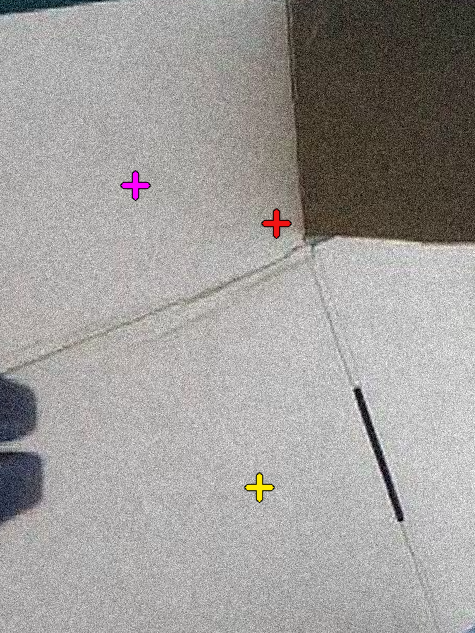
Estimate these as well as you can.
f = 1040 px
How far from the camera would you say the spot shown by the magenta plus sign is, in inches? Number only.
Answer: 14.4
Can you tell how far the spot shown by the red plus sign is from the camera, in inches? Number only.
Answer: 15.9
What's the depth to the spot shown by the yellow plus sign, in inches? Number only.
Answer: 14.9
